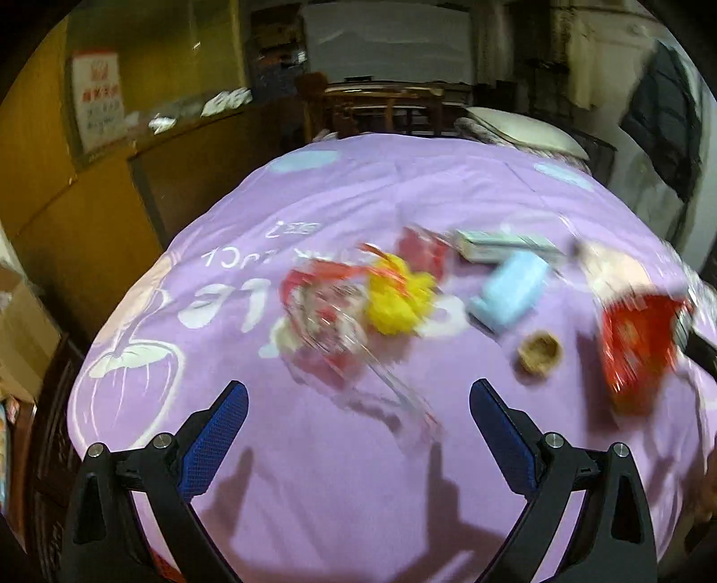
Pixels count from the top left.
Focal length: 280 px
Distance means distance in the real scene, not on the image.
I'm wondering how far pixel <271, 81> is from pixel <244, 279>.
Straight-line distance, pixel <244, 279> to pixel <271, 81>: 339.7 centimeters.
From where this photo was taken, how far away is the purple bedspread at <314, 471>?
The depth of the purple bedspread at <314, 471> is 12.8 centimeters.
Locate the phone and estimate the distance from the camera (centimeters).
I can't tell, because I don't see any phone.
